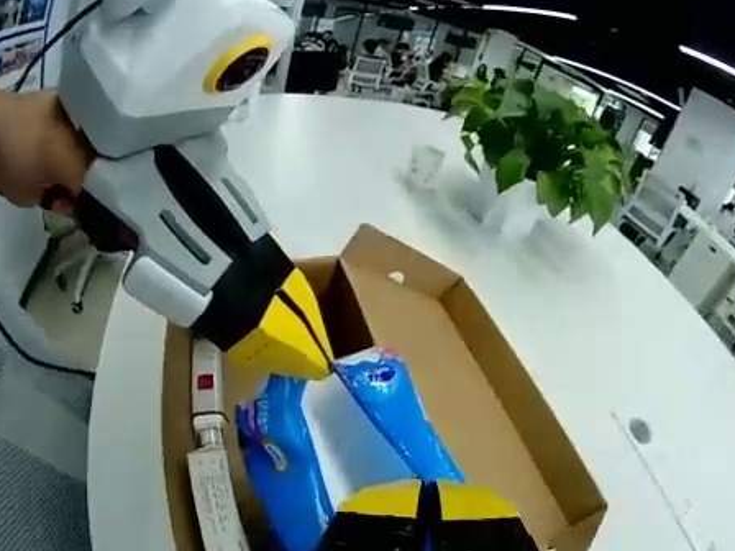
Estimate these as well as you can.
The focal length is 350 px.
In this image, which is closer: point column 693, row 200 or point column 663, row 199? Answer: point column 663, row 199
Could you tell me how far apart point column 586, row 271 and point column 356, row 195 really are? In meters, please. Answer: about 0.476 m
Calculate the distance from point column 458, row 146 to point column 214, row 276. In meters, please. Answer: about 1.129 m
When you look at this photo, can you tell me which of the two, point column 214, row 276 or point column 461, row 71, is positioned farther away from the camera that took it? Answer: point column 461, row 71
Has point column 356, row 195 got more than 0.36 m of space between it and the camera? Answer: yep
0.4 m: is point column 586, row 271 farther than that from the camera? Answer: yep
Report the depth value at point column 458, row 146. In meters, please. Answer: about 1.092 m
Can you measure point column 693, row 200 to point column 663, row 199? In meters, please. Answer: about 2.205 m
